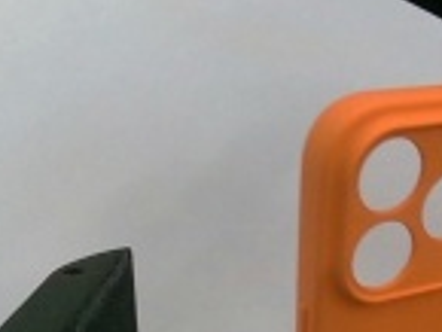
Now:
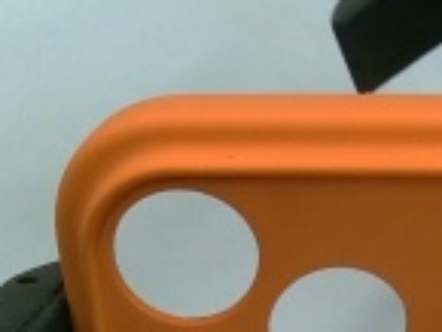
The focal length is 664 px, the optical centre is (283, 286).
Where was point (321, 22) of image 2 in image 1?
[307, 36]
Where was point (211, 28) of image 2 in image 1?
[207, 52]
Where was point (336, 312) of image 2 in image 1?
hidden
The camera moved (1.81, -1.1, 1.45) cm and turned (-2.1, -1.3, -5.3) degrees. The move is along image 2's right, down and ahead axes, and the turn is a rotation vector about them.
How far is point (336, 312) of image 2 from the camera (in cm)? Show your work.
Same point in image 1: hidden, so can't triangulate
Depth by eye ≈ 30.0 cm
